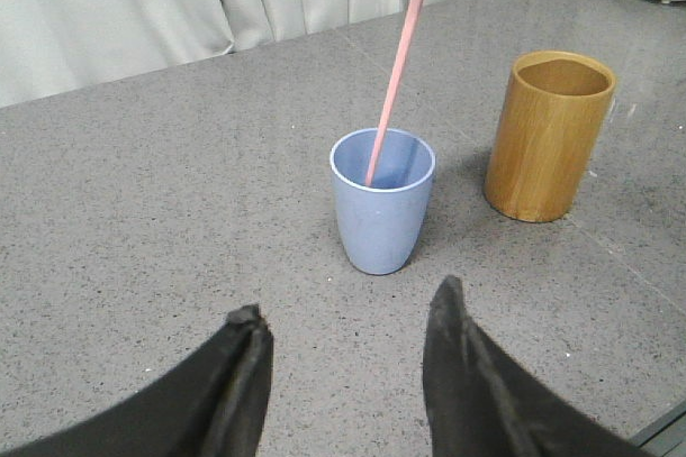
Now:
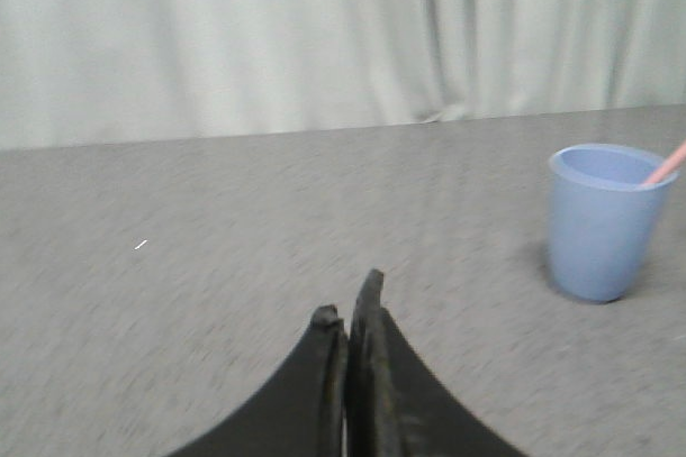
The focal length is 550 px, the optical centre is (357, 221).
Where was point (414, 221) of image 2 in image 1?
[216, 205]
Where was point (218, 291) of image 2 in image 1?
[9, 348]
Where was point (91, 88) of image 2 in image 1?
out of view
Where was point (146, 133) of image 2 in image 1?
out of view
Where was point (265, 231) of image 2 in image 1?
[53, 252]
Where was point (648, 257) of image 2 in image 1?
[432, 209]
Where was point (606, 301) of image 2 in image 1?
[394, 271]
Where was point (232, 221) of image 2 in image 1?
[11, 244]
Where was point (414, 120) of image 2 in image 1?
[207, 54]
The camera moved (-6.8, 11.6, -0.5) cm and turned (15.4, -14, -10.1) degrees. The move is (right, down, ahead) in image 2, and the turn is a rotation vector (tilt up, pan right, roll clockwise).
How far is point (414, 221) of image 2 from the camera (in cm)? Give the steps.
Match in image 1: (216, 205)
Lens distortion: small
Without the rotation = (216, 205) rotated by (-15.4, 14, 10.1) degrees = (344, 341)
Disparity in y = 341 - 221 = 120 px
Pixels from centre = 341 - 221 = 120 px
Depth = (focal length * move down - pixels from centre * move ahead) / disparity = (550 * 11.6 - 120 * (-0.5)) / 120 = (6380 - (-60)) / 120 = 6440 / 120 = 53.7 cm
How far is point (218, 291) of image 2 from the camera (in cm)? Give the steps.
Match in image 1: (9, 348)
Lens distortion: small
Without the rotation = (9, 348) rotated by (-15.4, 14, 10.1) degrees = (127, 439)
Disparity in y = 439 - 291 = 148 px
Pixels from centre = 439 - 221 = 218 px
Depth = (focal length * move down - pixels from centre * move ahead) / disparity = (550 * 11.6 - 218 * (-0.5)) / 148 = (6380 - (-109)) / 148 = 6489 / 148 = 43.8 cm
